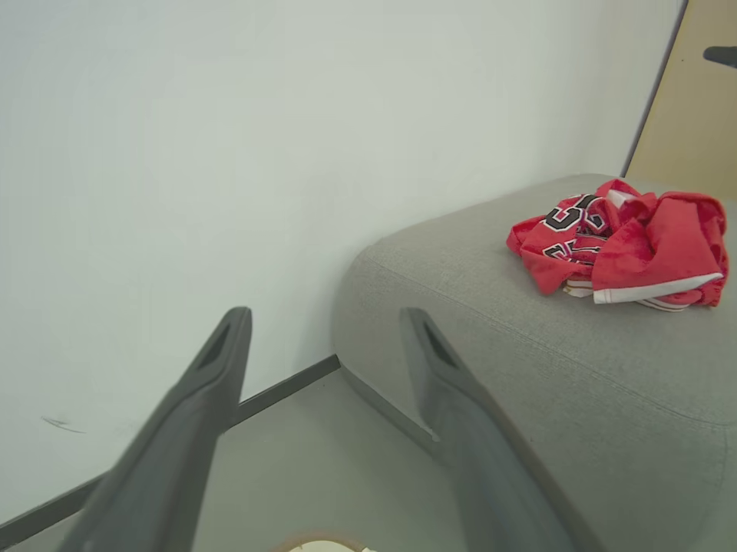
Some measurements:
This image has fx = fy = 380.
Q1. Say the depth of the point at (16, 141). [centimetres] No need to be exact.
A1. 29 cm

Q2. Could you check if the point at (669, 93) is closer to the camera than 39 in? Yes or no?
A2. no

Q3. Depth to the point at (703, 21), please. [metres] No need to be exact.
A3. 1.18 m

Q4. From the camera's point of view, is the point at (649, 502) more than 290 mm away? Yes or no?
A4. yes

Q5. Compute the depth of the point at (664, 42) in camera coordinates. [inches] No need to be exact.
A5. 52 in

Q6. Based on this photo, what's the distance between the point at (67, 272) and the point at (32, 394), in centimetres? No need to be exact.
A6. 16 cm

